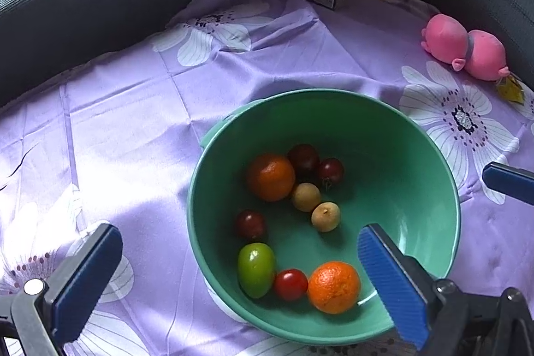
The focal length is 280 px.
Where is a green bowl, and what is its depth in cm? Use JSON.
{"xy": [399, 185], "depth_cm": 23.4}
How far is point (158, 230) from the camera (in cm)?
23.3
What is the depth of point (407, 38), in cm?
43.3
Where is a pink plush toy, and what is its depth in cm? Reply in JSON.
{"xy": [476, 51], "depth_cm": 34.3}
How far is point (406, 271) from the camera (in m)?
0.076
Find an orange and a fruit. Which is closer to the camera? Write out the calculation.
Orange: at (335, 280), depth ≈ 18.4 cm
Fruit: at (256, 259), depth ≈ 20.8 cm
Depths: 18.4 < 20.8
Closer to the camera: orange
